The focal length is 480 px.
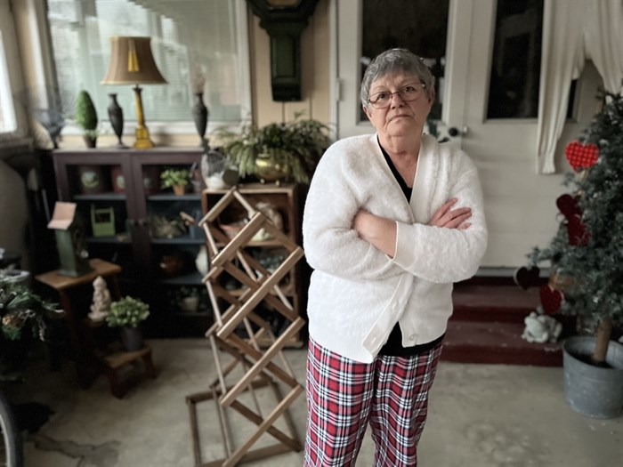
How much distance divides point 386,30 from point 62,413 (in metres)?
2.62

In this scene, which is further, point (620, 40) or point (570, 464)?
point (620, 40)

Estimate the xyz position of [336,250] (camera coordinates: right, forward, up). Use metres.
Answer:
(0.06, 1.14, -0.04)

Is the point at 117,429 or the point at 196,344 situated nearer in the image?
the point at 117,429

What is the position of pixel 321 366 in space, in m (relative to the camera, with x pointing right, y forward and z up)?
(0.03, 1.31, -0.36)

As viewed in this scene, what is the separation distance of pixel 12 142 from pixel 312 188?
242cm

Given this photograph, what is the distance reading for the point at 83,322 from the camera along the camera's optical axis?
97.6 inches

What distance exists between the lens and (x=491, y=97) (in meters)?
2.80

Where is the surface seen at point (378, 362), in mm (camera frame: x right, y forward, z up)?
(179, 1275, -343)

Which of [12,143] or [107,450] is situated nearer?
[107,450]

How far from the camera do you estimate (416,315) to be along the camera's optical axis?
47.8 inches

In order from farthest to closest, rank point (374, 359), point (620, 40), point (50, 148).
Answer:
point (50, 148), point (620, 40), point (374, 359)

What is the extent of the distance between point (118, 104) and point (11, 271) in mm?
1146

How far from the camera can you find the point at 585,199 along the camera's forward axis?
209 centimetres

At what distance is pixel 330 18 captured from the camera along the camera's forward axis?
2.71 meters

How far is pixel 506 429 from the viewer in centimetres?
215

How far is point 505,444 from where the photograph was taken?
2.05 m

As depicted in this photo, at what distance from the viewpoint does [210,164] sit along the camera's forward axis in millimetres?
2656

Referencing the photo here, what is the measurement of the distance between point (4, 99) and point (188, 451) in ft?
7.58

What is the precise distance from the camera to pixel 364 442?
2.09 metres

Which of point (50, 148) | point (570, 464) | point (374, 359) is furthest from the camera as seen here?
point (50, 148)

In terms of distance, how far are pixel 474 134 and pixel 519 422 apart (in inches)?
62.4

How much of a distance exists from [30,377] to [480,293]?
2.63 metres
